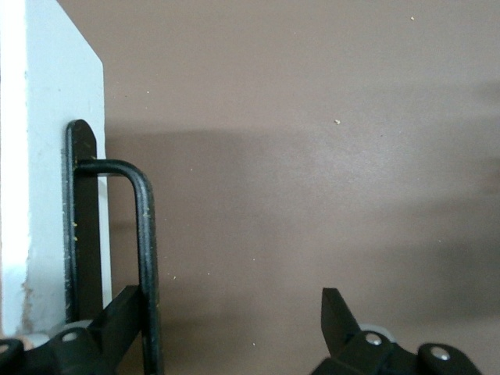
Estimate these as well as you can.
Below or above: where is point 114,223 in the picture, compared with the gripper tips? Above.
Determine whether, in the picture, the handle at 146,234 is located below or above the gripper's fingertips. Above.
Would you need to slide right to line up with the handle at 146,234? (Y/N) N.
